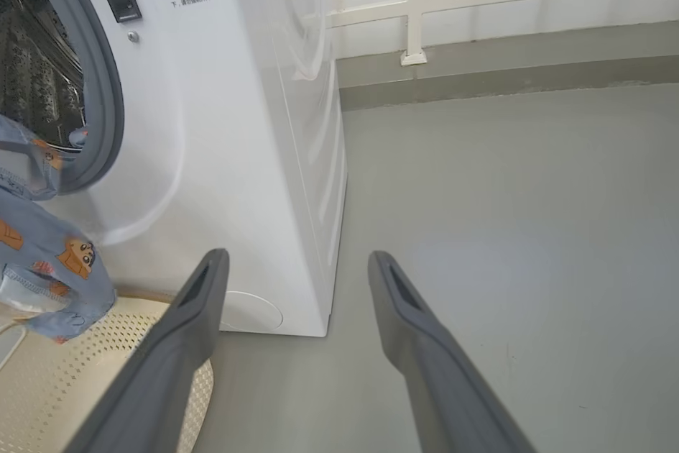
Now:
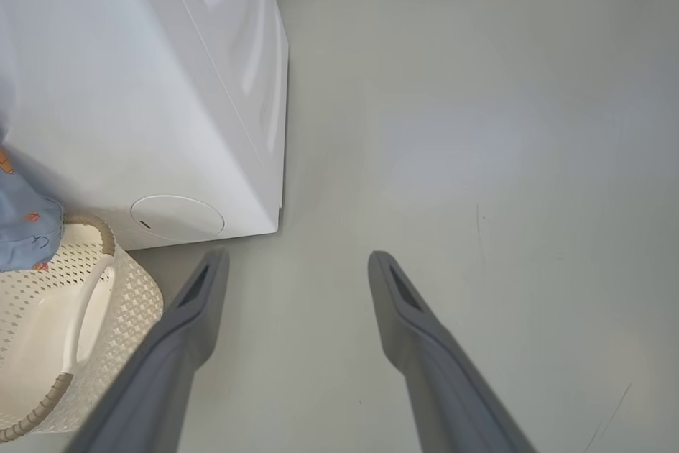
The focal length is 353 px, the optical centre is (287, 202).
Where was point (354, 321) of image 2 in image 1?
[389, 437]
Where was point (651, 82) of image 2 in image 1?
[669, 254]
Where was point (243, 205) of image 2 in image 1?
[301, 303]
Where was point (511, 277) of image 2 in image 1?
[538, 419]
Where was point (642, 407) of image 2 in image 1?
out of view
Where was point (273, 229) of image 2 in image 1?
[322, 333]
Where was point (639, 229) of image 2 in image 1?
[657, 390]
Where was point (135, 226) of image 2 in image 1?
hidden
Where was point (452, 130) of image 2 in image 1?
[488, 270]
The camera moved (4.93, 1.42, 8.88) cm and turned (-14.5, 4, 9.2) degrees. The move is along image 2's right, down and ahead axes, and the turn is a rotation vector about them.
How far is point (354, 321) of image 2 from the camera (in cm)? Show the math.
In image 1: (389, 437)
Lens distortion: small
With the camera's turn undone = (389, 437) rotated by (14.5, -4, -9.2) degrees = (378, 308)
Parallax in x = 378 - 354 = 24 px
Pixels from centre = 378 - 287 = 91 px
Depth = (focal length * move right - pixels from centre * move ahead) / parallax = (353 * 4.93 - 91 * 8.88) / 24 = (1740.29 - 808.08) / 24 = 932.21 / 24 = 38.8 cm
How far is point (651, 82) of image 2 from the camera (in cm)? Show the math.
In image 1: (669, 254)
Lens distortion: too large to triangulate
Estimated depth: about 42.7 cm
